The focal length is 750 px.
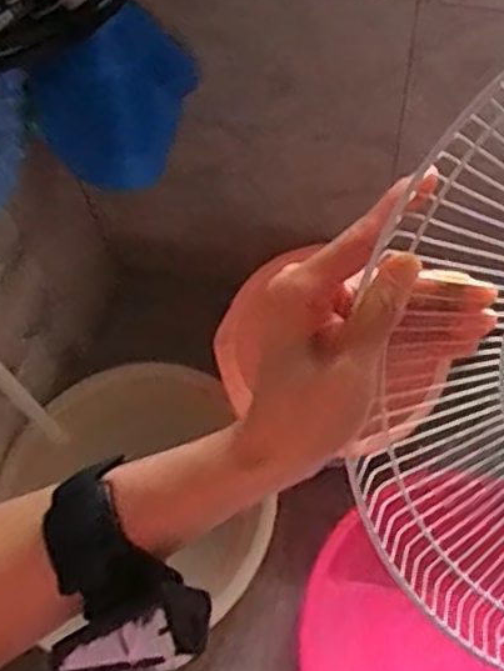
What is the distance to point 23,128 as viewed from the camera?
1160mm

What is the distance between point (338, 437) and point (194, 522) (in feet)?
0.279

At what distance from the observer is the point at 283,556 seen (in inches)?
55.08

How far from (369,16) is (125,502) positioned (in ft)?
2.834

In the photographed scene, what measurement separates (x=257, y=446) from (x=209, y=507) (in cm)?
4.2

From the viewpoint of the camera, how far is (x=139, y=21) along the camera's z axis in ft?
3.336

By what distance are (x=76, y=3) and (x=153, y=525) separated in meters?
0.729

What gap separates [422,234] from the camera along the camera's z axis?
1.091ft

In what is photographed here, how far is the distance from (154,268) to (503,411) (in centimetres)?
114.3

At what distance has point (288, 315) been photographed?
0.337m

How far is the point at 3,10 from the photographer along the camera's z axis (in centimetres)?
90.2

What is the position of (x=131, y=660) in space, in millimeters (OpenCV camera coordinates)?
(-49, 138, 374)

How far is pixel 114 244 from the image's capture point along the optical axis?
1435 millimetres

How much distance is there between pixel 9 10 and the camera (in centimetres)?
90.7

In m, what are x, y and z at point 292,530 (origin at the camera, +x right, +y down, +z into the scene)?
(0.078, 0.327, 1.404)

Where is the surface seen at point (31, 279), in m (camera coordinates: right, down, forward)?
(-0.388, -0.112, 1.409)

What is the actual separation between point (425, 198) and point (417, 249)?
0.081 ft

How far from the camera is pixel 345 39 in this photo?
1.064m
